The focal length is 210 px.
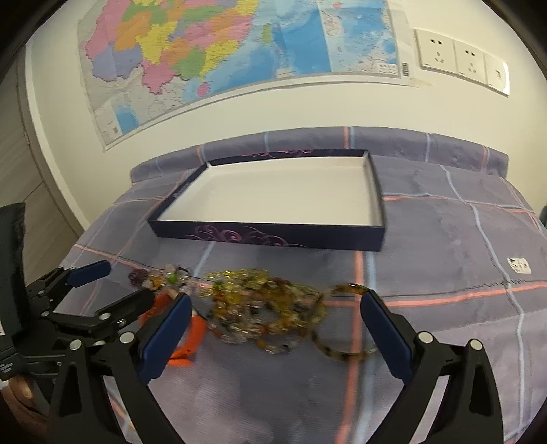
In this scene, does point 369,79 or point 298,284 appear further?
point 369,79

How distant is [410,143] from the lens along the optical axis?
31.3 cm

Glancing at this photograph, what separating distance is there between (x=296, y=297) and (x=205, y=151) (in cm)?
42.6

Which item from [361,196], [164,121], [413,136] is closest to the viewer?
[361,196]

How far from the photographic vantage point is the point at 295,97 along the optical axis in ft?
1.13

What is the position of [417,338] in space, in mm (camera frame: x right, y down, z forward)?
(57, 41, 62)

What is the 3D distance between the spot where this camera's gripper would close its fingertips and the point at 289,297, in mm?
31

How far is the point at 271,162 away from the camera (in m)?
0.34

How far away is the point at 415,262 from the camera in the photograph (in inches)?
6.42

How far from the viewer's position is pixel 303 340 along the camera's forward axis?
140mm

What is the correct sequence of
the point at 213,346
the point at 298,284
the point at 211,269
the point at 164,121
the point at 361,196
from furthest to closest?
the point at 164,121
the point at 361,196
the point at 211,269
the point at 298,284
the point at 213,346

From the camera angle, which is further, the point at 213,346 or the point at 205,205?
the point at 205,205

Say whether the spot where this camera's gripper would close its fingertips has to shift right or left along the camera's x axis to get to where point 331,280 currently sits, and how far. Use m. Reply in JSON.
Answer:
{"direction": "right", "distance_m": 0.048}

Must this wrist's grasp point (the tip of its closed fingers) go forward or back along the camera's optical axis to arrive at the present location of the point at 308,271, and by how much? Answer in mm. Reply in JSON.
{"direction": "forward", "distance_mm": 57}

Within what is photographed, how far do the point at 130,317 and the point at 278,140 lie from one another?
0.39 m

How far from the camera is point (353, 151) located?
0.963 feet

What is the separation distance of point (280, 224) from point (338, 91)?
1.021ft

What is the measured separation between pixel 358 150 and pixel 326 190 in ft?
0.32

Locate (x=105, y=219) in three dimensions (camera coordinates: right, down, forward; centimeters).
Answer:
(-39.9, -4.1, 37.4)

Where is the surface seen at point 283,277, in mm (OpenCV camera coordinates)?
(8, 37, 186)

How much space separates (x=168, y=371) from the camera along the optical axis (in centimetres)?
13.2

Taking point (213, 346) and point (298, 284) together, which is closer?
point (213, 346)

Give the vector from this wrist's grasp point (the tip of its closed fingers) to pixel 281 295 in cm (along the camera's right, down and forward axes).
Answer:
(0.4, 1.0, 3.2)

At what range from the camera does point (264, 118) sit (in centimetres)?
39.1

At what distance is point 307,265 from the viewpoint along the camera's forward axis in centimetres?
19.1

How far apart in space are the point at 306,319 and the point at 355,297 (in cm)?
4.5

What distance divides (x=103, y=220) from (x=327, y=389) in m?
0.53
